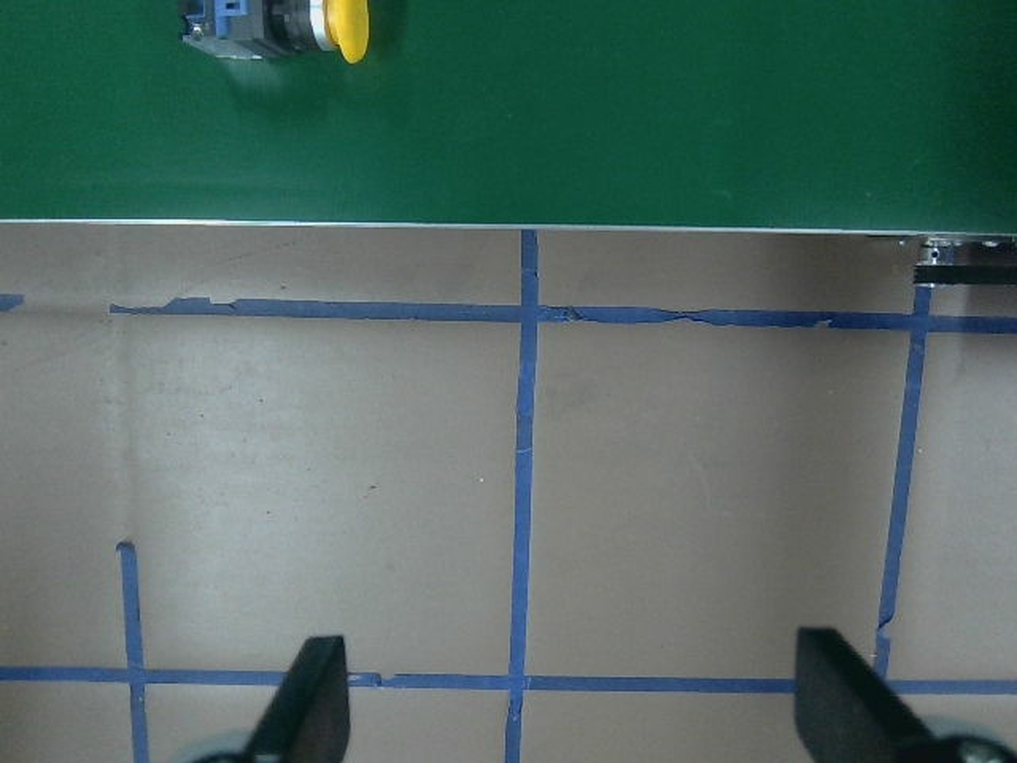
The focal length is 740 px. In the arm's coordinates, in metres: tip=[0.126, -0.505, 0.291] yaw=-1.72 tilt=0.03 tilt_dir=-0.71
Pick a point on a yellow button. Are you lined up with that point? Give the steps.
Yellow button: at (291, 27)
Where the gripper would land: (526, 433)
Error right in the image ≈ -0.103 m
Error up in the image ≈ 0.202 m
Image right, in the arm's axes = (cos(yaw), sin(yaw)) = (cos(-1.72), sin(-1.72)) = (-0.149, -0.989)
Image up, in the arm's axes = (-sin(yaw), cos(yaw)) = (0.989, -0.149)
Move = error right · image right + error up · image up = -0.103 · (-0.149, -0.989) + 0.202 · (0.989, -0.149) = (0.215, 0.072) m
New position = tip + move = (0.126, -0.505) + (0.215, 0.072) = (0.341, -0.433) m
Length of the move = √(0.215² + 0.072²) = 0.227 m
Lined up (within 0.02 m)? 0.227 ≥ 0.02, so no
